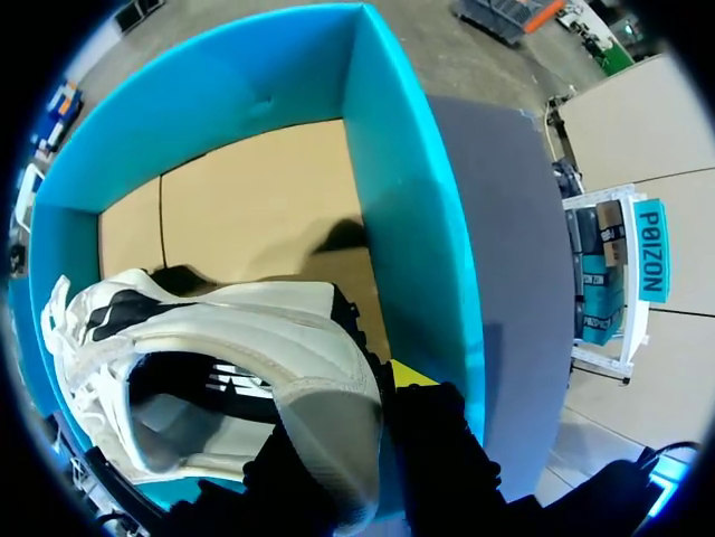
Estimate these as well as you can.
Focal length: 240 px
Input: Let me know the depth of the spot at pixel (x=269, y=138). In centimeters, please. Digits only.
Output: 18.7
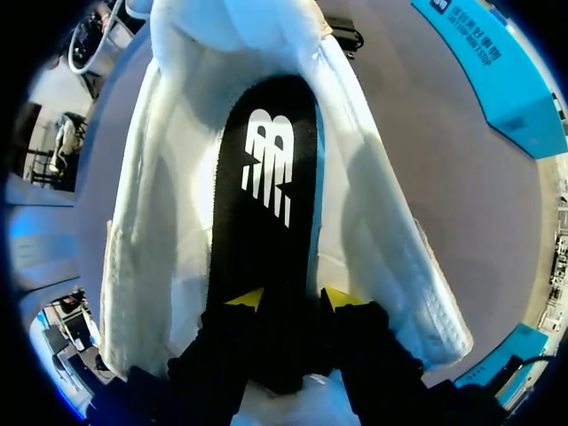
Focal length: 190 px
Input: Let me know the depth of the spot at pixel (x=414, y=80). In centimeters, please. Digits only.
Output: 12.7
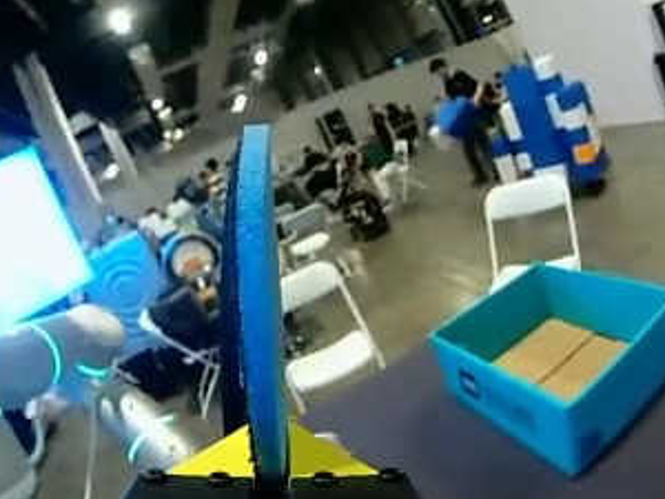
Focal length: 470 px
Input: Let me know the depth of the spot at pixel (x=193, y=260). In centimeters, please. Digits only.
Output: 335.4
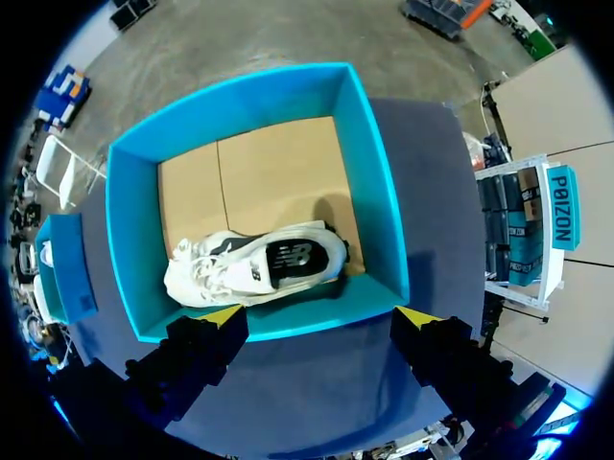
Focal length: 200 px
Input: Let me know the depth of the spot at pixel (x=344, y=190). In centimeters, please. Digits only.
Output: 32.7
